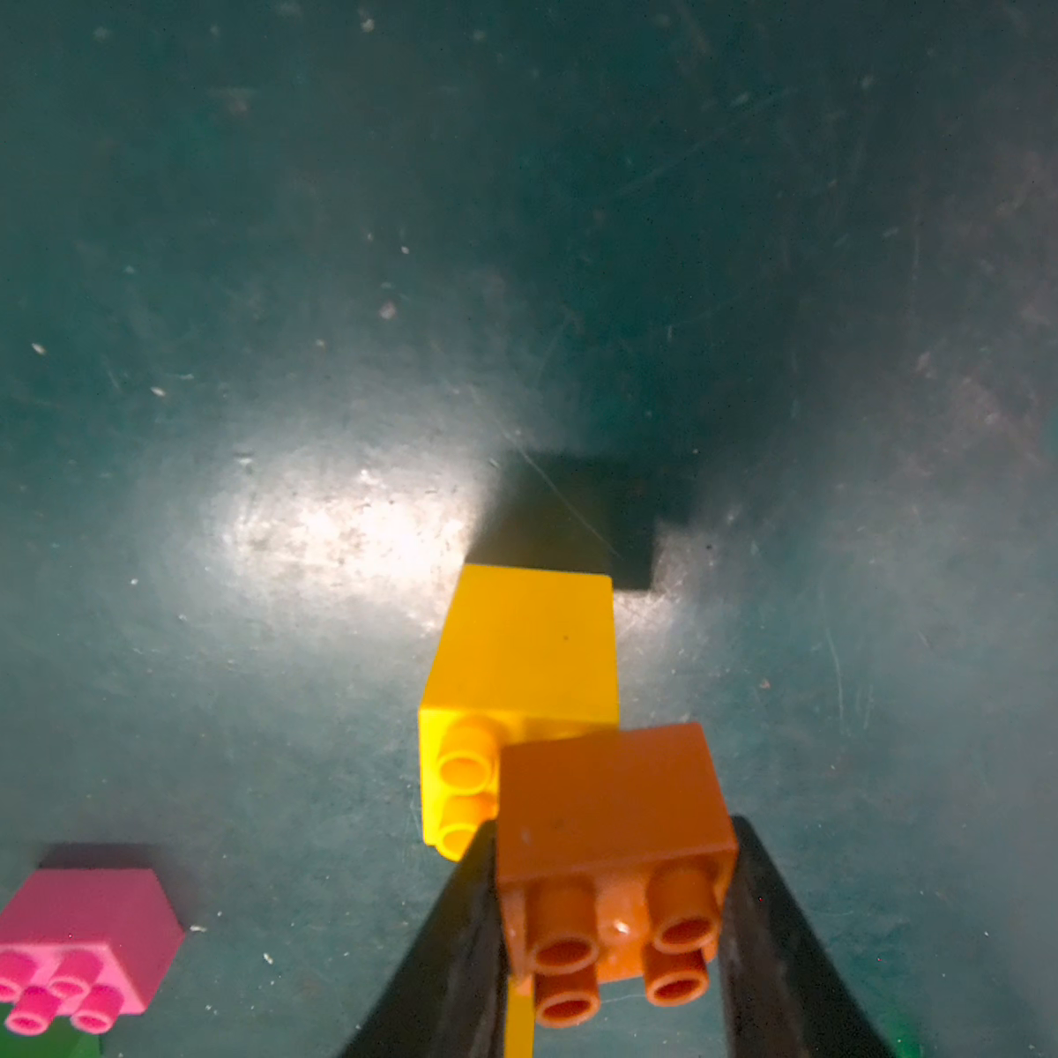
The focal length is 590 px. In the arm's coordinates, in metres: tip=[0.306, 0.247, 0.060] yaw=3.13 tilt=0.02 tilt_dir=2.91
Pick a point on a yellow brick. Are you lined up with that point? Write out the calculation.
Yellow brick: at (524, 666)
Going straight down, the gripper lands at: (597, 860)
Offset right in the image ≈ -0.012 m
Offset up in the image ≈ 0.022 m
Image right, in the arm's axes = (cos(yaw), sin(yaw)) = (cos(3.13), sin(3.13)) = (-1.000, 0.012)
Image up, in the arm's axes = (-sin(yaw), cos(yaw)) = (-0.012, -1.000)
Move = offset right * image right + offset up * image up = -0.012 * (-1.000, 0.012) + 0.022 * (-0.012, -1.000) = (0.012, -0.022) m
New position = tip + move = (0.306, 0.247) + (0.012, -0.022) = (0.318, 0.225) m
Distance to move = sqrt(0.012^2 + (-0.022)^2) = 0.025 m
Lined up (within 0.02 m)? 0.025 >= 0.02, so no
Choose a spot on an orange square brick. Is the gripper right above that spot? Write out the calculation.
Orange square brick: at (617, 846)
Going straight down, the gripper lands at: (597, 860)
Offset right in the image ≈ 0.002 m
Offset up in the image ≈ 0.023 m
Image right, in the arm's axes = (cos(yaw), sin(yaw)) = (cos(3.13), sin(3.13)) = (-1.000, 0.012)
Image up, in the arm's axes = (-sin(yaw), cos(yaw)) = (-0.012, -1.000)
Move = offset right * image right + offset up * image up = 0.002 * (-1.000, 0.012) + 0.023 * (-0.012, -1.000) = (-0.002, -0.023) m
New position = tip + move = (0.306, 0.247) + (-0.002, -0.023) = (0.304, 0.224) m
Distance to move = sqrt((-0.002)^2 + (-0.023)^2) = 0.023 m
Lined up (within 0.02 m)? 0.023 >= 0.02, so no
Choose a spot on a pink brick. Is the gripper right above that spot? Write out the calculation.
Pink brick: at (77, 949)
Going straight down, the gripper lands at: (597, 860)
Offset right in the image ≈ -0.130 m
Offset up in the image ≈ -0.071 m
Image right, in the arm's axes = (cos(yaw), sin(yaw)) = (cos(3.13), sin(3.13)) = (-1.000, 0.012)
Image up, in the arm's axes = (-sin(yaw), cos(yaw)) = (-0.012, -1.000)
Move = offset right * image right + offset up * image up = -0.130 * (-1.000, 0.012) + (-0.071) * (-0.012, -1.000) = (0.131, 0.069) m
New position = tip + move = (0.306, 0.247) + (0.131, 0.069) = (0.437, 0.316) m
Distance to move = sqrt(0.131^2 + 0.069^2) = 0.148 m
Lined up (within 0.02 m)? 0.148 >= 0.02, so no
